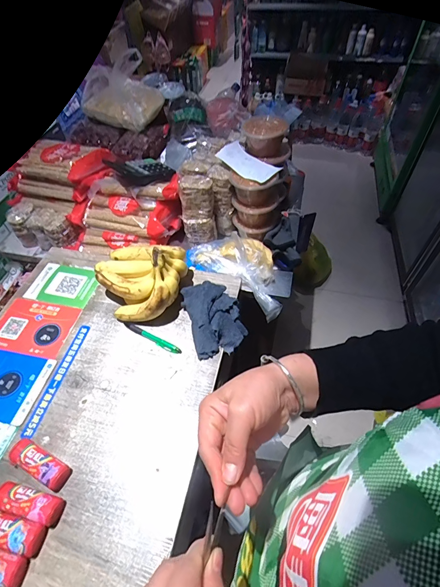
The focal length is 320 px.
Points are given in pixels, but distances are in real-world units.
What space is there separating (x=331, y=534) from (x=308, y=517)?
4.5 cm

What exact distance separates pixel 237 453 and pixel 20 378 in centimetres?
49.1

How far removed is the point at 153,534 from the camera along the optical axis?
0.440 metres

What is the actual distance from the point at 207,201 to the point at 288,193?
1.115ft

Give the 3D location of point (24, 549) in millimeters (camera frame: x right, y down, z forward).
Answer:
(-254, 333, 416)

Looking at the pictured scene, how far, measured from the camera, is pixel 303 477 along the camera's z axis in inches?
15.94

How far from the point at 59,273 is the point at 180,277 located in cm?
30.8

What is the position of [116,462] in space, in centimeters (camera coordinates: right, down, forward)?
(-16.2, 26.3, 49.8)

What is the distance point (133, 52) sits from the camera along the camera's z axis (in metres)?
0.950

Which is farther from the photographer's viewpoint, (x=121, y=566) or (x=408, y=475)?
(x=121, y=566)

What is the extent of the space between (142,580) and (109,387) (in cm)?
27.7

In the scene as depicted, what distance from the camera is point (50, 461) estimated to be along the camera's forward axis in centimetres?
47.9

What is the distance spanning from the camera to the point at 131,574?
1.364 ft

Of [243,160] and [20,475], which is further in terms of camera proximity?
[243,160]

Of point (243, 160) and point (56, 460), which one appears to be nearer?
point (56, 460)

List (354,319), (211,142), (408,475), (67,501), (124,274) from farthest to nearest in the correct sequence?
(354,319), (211,142), (124,274), (67,501), (408,475)

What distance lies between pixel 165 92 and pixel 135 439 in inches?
47.09

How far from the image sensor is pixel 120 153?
0.905 metres

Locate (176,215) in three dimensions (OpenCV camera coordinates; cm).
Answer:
(-11.5, -20.5, 83.9)

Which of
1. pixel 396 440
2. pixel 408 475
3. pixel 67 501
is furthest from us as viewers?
pixel 67 501

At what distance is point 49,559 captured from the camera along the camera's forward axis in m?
0.428

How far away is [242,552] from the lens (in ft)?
1.403

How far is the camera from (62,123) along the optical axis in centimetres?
233.8
